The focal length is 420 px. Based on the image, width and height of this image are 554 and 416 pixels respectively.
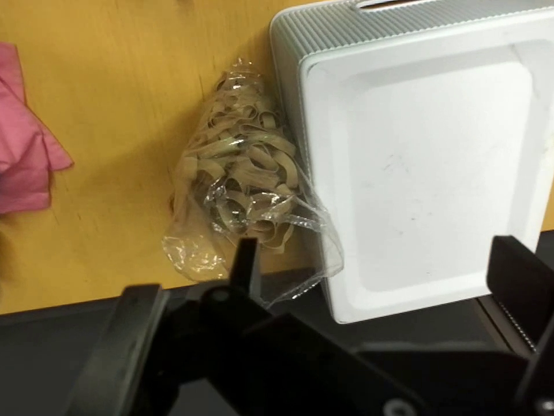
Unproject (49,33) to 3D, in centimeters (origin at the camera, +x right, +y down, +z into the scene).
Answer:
(-25.0, -19.3, 48.2)

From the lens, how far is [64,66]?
0.502 metres

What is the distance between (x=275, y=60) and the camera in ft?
1.662

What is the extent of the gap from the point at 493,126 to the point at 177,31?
36.1 centimetres

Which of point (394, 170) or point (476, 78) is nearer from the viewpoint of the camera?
point (476, 78)

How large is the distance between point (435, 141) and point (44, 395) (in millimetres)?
676

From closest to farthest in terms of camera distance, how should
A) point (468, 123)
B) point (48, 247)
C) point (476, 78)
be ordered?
point (476, 78), point (468, 123), point (48, 247)

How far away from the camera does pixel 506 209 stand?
0.485 meters

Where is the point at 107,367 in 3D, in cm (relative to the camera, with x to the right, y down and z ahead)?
(-3.4, 3.2, 8.6)

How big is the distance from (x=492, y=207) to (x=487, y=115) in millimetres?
122

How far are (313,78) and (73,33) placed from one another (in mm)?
294

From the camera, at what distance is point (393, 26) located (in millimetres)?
384

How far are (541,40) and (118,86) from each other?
0.454 meters

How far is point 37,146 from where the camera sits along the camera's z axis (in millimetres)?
540

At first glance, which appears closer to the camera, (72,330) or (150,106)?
(150,106)

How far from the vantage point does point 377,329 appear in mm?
681

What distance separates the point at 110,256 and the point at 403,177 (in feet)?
1.504

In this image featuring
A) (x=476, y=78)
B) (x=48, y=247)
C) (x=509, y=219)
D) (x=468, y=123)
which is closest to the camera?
(x=476, y=78)

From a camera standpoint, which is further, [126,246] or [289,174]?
[126,246]

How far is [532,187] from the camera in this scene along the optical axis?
46.5 centimetres

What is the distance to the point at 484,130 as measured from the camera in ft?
1.385

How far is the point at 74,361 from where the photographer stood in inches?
27.38

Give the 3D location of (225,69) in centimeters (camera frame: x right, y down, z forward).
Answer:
(-6.2, -16.8, 52.0)
